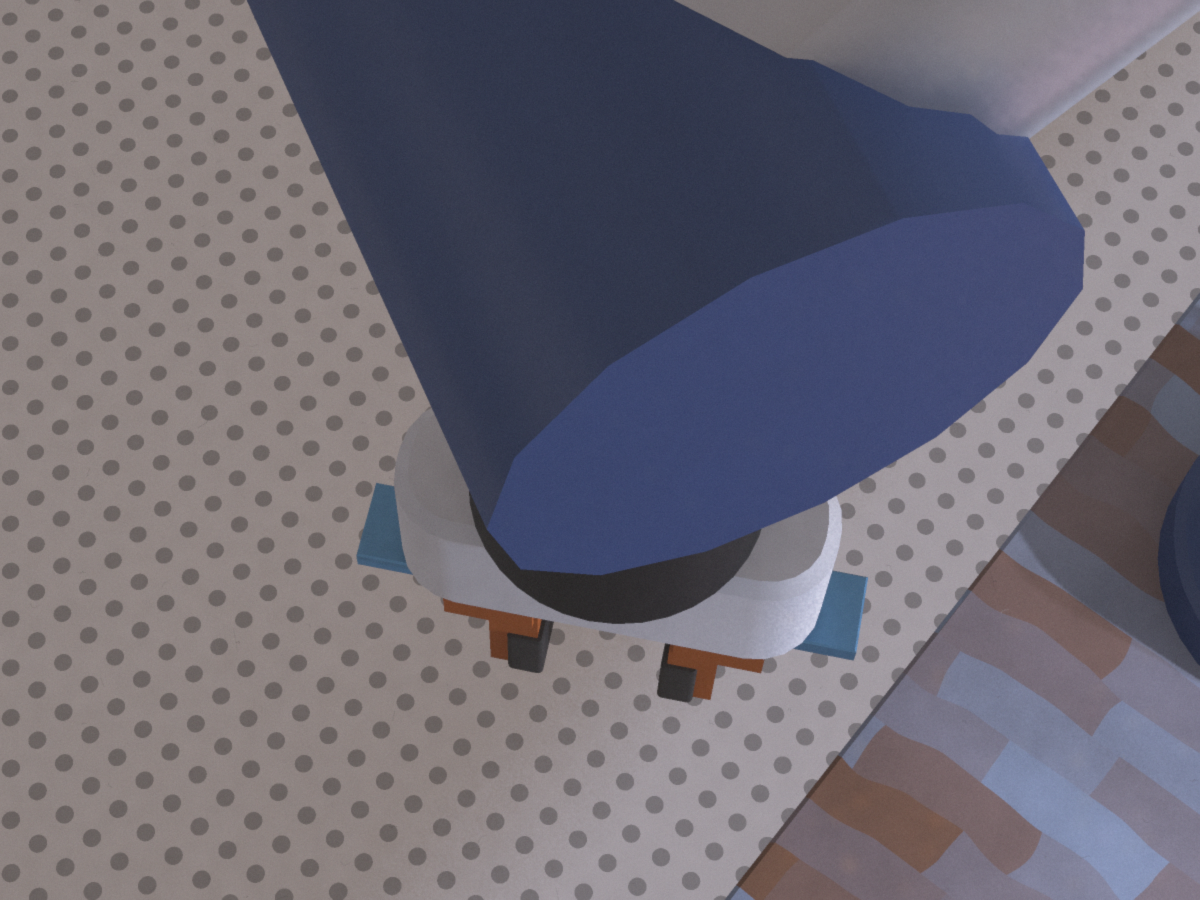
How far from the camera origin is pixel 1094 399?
193.9cm

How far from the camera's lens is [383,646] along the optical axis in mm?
1844

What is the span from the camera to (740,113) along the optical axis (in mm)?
308

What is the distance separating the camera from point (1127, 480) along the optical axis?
92.6cm

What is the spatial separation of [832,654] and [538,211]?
238mm

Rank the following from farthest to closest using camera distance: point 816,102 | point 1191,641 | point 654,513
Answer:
1. point 1191,641
2. point 654,513
3. point 816,102

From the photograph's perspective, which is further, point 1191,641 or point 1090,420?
point 1090,420

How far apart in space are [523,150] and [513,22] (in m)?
0.020

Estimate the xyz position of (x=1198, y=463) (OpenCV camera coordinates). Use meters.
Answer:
(0.244, 0.005, 0.894)

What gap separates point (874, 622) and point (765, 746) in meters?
0.144

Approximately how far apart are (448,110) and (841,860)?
58.8 centimetres

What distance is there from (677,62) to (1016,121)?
0.174ft

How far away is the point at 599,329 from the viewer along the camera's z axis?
0.304 m

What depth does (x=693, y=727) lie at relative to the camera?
181.7 cm

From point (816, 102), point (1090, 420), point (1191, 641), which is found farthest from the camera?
point (1090, 420)

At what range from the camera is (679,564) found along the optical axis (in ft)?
1.481

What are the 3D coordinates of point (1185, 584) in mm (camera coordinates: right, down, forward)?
(233, 54, 874)

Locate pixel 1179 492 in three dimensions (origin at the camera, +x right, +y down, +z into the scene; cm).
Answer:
(23.6, 1.7, 89.4)

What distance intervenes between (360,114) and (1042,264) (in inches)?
4.24

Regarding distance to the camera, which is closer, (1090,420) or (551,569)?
(551,569)

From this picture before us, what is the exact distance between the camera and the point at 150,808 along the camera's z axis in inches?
70.39

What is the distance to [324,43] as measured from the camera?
1.130ft
